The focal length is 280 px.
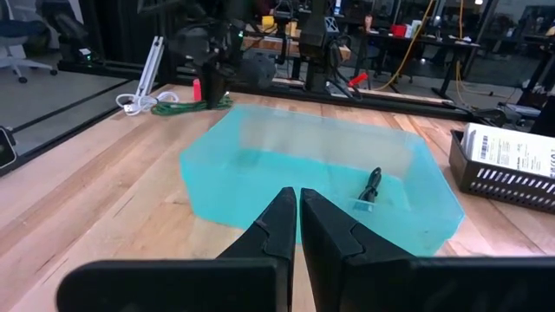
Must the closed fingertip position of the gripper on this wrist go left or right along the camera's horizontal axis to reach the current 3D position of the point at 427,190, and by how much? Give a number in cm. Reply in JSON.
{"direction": "right", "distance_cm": 14.9}

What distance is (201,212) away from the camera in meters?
0.287

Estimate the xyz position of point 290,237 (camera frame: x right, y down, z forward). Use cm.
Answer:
(0.3, 2.0, 6.8)

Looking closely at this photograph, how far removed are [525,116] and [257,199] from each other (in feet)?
13.295

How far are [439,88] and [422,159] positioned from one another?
13.384ft

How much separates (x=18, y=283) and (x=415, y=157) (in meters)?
0.408

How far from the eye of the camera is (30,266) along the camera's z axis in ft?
0.726

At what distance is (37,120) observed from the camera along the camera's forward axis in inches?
88.08

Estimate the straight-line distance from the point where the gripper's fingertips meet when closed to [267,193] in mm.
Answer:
146

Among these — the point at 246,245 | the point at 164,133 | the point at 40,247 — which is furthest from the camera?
the point at 164,133

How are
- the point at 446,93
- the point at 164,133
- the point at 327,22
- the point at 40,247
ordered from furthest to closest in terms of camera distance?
the point at 446,93 > the point at 327,22 > the point at 164,133 > the point at 40,247

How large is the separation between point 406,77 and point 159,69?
383.8 centimetres

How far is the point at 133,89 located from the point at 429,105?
701mm

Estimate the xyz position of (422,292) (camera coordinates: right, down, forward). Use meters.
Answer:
(0.019, 0.018, 0.036)

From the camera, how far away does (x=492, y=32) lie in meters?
3.510

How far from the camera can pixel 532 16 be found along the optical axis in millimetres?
3364

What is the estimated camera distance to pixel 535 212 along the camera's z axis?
1.165 feet

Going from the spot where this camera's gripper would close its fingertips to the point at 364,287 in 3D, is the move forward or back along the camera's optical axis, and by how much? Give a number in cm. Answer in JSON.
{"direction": "back", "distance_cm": 5.7}

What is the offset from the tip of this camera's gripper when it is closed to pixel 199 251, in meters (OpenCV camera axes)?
(-0.079, 0.068, 0.141)

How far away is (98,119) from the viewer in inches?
18.45

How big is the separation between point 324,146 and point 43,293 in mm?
340

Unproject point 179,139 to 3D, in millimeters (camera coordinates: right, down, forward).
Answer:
(-150, -23, 436)

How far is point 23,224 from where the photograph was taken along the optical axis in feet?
0.842

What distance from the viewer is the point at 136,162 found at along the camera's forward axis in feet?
1.204

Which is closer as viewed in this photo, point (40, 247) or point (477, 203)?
point (40, 247)

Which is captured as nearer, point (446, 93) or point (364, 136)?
point (364, 136)

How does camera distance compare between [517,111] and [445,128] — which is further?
[517,111]
